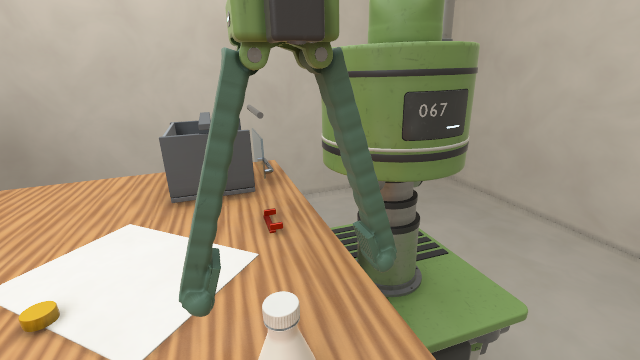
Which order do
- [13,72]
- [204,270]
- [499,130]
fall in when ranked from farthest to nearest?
[499,130], [13,72], [204,270]

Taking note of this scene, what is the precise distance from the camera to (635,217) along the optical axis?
1813 millimetres

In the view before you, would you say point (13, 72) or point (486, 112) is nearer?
point (13, 72)

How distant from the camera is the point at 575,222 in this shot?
2.128m

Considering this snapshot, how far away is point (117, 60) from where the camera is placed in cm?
215.2

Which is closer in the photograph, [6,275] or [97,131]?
[6,275]

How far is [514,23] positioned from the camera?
7.723 feet

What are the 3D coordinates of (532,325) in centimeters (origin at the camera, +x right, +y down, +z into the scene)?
(92.3, 63.2, 137.6)

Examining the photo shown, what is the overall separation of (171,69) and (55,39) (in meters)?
0.676

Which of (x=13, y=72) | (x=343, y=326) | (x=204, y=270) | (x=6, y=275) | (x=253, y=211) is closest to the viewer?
(x=204, y=270)

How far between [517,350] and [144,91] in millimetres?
2618

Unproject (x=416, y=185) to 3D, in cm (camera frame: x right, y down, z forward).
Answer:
(24.5, 1.4, 80.3)

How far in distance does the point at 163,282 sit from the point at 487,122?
2.837 meters

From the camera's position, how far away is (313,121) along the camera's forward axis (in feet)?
8.959

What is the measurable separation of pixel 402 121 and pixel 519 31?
2382mm

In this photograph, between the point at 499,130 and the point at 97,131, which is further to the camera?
the point at 499,130

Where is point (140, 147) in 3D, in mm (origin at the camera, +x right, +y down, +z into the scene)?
(-1336, -242, 2356)

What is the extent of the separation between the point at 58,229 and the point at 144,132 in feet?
6.001

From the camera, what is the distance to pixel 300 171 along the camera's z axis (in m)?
2.831

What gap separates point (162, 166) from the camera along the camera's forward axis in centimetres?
244.5

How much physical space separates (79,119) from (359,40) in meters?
2.176

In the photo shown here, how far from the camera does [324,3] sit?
199 mm

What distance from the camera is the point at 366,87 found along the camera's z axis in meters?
0.595
